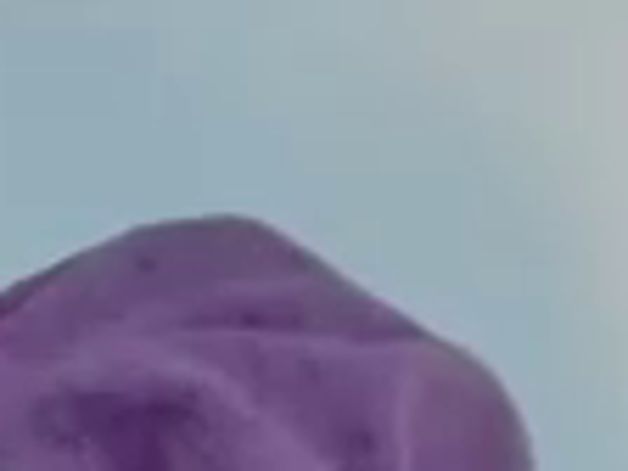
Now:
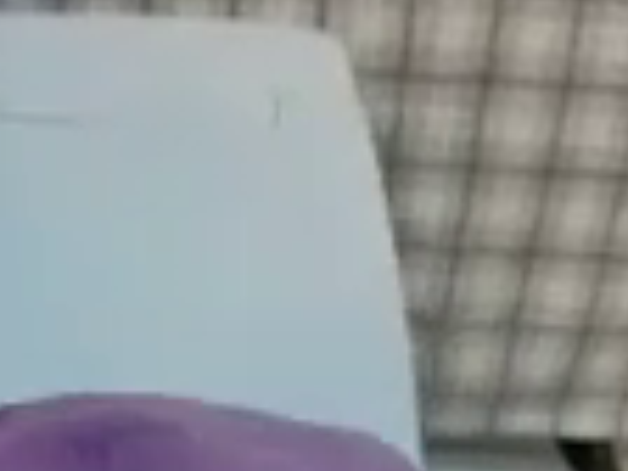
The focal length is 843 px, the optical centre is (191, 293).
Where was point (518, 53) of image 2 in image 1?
out of view
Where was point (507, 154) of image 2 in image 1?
out of view
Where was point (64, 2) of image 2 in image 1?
out of view
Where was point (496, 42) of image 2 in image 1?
out of view
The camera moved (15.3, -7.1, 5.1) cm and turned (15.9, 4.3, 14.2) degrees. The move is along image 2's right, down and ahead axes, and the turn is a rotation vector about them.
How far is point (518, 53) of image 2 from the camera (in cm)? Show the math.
Match in image 1: out of view, so can't triangulate
Depth ≈ 70.4 cm
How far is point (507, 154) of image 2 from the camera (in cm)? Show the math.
Match in image 1: out of view, so can't triangulate
Depth ≈ 74.9 cm
